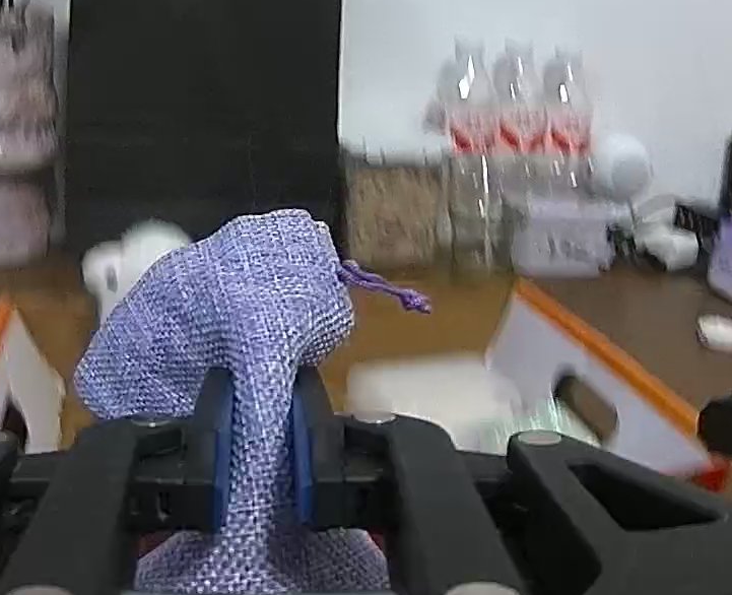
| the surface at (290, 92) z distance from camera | 676 mm |
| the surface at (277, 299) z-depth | 150 mm |
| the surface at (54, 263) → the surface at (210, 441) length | 645 mm |
